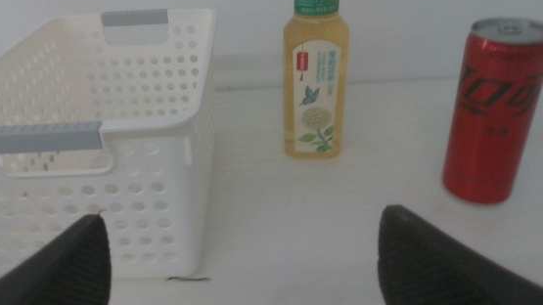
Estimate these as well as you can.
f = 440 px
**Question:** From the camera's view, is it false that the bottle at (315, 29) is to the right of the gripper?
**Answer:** no

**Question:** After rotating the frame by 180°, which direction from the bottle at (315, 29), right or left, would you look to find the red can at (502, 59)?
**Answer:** left

